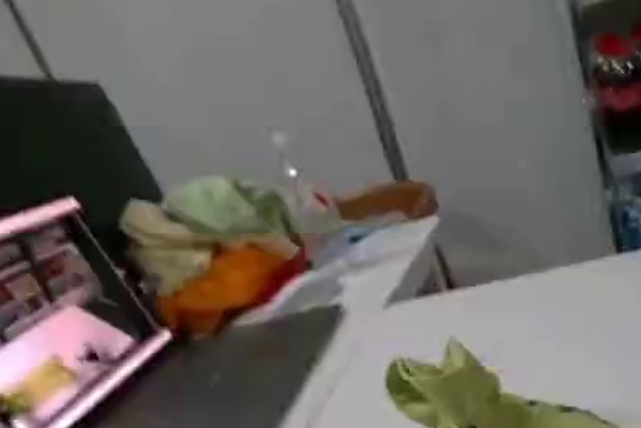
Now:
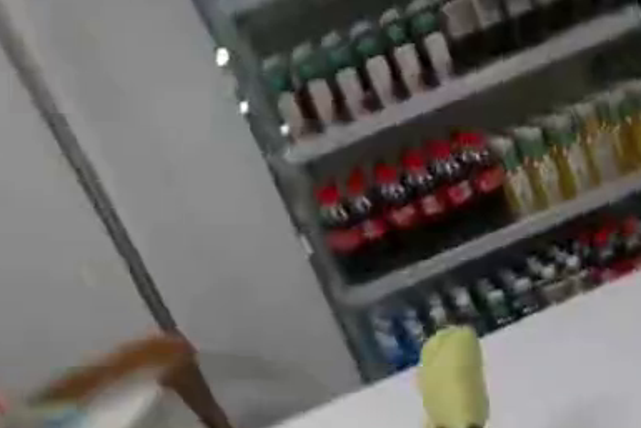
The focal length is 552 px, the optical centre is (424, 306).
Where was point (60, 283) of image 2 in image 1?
[316, 123]
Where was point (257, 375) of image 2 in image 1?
[477, 239]
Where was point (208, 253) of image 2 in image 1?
[453, 108]
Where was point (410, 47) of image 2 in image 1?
out of view
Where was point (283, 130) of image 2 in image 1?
out of view
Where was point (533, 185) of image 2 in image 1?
out of view
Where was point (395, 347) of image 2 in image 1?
out of view
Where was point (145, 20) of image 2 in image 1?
out of view
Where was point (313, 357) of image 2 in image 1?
[536, 230]
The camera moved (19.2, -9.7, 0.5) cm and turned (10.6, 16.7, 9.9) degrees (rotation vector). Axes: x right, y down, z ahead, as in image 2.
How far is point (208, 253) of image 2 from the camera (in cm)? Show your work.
In image 1: (453, 108)
Lens distortion: small
Without the rotation = (453, 108) rotated by (-10.6, -16.7, -9.9) degrees = (267, 225)
Parallax in x = 267 - 208 = 59 px
Pixels from centre = 267 - 424 = -157 px
Depth = (focal length * move right - pixels from centre * move ahead) / parallax = (552 * 19.2 - (-157) * 0.5) / 59 = (10598.4 - (-78.5)) / 59 = 10676.9 / 59 = 181.0 cm
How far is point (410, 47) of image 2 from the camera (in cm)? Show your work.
In image 1: out of view, so can't triangulate
Estimated depth ≈ 121.5 cm
